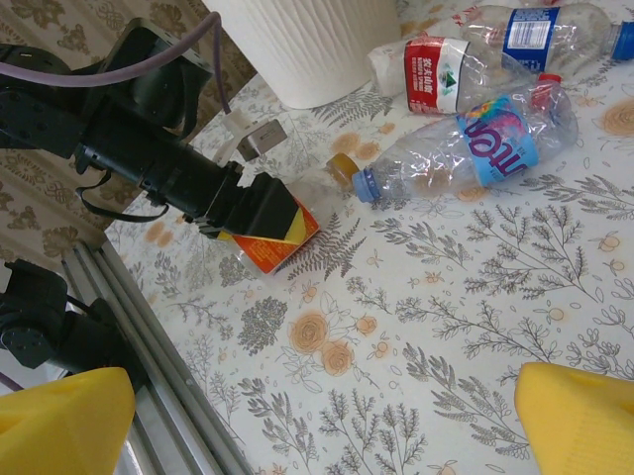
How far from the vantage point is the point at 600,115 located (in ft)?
1.12

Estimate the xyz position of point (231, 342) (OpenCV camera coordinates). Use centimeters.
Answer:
(-9.2, 11.0, 40.2)

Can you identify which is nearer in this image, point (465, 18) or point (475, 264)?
point (475, 264)

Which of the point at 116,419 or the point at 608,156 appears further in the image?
the point at 608,156

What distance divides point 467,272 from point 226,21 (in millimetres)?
427

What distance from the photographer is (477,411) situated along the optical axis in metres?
0.26

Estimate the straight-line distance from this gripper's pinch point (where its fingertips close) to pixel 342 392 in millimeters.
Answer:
241

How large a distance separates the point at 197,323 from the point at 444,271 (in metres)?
0.28

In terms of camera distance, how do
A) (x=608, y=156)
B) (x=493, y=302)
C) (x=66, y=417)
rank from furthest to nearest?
(x=608, y=156) > (x=493, y=302) > (x=66, y=417)

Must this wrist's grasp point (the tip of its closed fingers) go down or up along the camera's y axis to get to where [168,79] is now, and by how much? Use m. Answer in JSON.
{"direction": "up", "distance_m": 0.154}

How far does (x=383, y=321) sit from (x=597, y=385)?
26.0 cm

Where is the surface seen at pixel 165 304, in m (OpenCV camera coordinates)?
(-0.196, 0.085, 0.490)

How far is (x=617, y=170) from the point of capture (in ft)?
1.01

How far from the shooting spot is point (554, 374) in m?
0.08

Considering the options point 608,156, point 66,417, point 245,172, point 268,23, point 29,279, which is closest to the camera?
point 66,417

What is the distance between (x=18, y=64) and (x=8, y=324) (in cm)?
24.4

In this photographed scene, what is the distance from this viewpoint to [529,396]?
8.9 centimetres

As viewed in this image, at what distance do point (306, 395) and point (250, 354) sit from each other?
0.08 meters

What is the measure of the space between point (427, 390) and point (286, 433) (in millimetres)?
122

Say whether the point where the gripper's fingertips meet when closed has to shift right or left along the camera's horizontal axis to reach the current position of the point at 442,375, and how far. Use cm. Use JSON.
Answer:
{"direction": "right", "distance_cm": 9.0}

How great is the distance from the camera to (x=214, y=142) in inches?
26.67

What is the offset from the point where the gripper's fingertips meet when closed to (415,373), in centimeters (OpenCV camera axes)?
(7.2, 6.9, 20.2)

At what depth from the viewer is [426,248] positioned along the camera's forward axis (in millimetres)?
352

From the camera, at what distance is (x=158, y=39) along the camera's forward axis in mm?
287

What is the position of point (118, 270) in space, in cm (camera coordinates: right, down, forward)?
(-31.3, 5.2, 59.7)

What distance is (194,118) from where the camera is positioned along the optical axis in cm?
32.4

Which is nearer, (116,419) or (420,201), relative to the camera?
(116,419)
